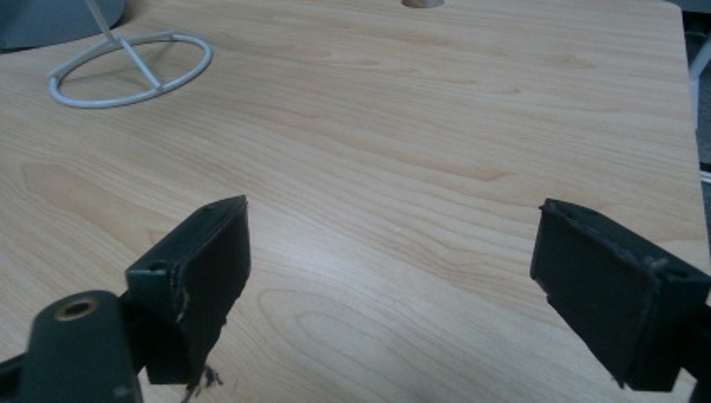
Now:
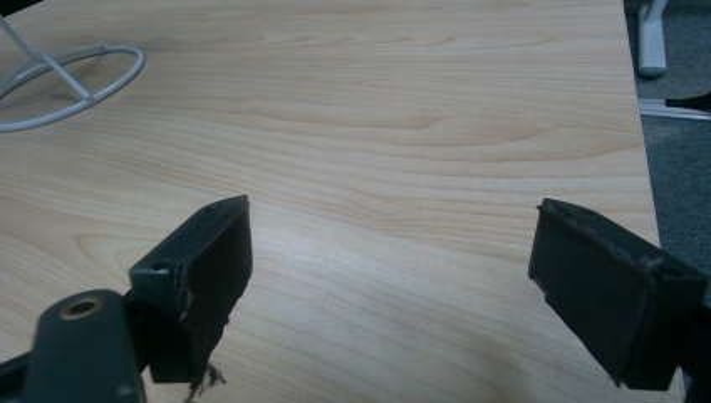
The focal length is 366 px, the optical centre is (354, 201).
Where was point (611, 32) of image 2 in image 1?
[677, 113]
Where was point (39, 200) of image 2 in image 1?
[111, 186]
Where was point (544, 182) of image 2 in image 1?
hidden
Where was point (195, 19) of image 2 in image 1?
[261, 20]
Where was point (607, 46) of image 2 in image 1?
[673, 126]
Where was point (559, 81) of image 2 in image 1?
[624, 155]
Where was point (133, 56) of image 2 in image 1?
[200, 49]
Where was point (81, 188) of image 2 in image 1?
[152, 181]
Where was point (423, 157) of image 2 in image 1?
[489, 211]
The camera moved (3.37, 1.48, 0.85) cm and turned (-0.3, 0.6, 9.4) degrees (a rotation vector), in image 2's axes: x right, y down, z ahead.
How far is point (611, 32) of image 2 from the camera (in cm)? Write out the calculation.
Match in image 1: (677, 113)
Lens distortion: small
Without the rotation = (677, 113) rotated by (0.3, -0.6, -9.4) degrees = (652, 61)
Parallax in x = 652 − 611 = 41 px
Pixels from centre = 652 − 354 = 298 px
Depth = (focal length × move right − pixels from centre × move ahead) ÷ parallax = (366 × 3.37 − 298 × 0.85) ÷ 41 = (1233.42 − 253.3) ÷ 41 = 980.12 ÷ 41 = 23.9 cm
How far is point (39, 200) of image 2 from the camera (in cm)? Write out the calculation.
Match in image 1: (111, 186)
Lens distortion: small
Without the rotation = (111, 186) rotated by (0.3, -0.6, -9.4) degrees = (106, 224)
Parallax in x = 106 − 39 = 67 px
Pixels from centre = 106 − 354 = -248 px
Depth = (focal length × move right − pixels from centre × move ahead) ÷ parallax = (366 × 3.37 − (-248) × 0.85) ÷ 67 = (1233.42 − (-210.8)) ÷ 67 = 1444.22 ÷ 67 = 21.6 cm
